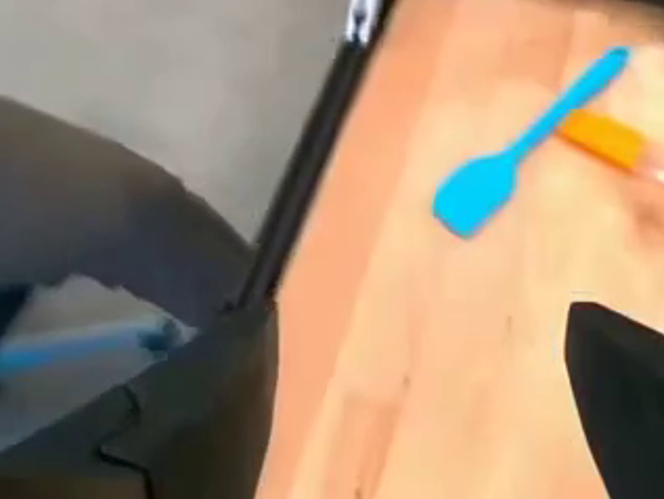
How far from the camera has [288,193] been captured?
1.554ft

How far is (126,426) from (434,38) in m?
0.507

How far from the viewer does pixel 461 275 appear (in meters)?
0.442

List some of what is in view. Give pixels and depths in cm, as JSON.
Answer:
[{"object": "orange-handled utensil", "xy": [610, 139], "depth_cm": 47.2}, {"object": "blue spatula", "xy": [480, 191], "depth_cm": 46.3}]

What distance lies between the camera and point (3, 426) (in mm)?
1212

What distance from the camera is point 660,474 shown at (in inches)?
3.12

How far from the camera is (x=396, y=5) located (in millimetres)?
546

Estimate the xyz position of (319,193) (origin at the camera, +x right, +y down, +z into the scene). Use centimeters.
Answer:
(-0.8, -3.9, 47.6)

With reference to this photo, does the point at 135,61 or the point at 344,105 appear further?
the point at 135,61

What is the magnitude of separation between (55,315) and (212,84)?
2.014ft

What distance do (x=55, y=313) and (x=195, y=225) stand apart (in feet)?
1.843

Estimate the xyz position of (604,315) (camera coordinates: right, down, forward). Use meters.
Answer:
(0.040, 0.010, 0.097)

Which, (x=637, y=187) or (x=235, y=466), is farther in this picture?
(x=637, y=187)

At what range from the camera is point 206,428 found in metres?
0.073

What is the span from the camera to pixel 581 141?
1.557 ft

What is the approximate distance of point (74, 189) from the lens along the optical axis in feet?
2.454

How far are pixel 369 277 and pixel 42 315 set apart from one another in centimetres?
100.6

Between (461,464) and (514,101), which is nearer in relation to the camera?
(461,464)
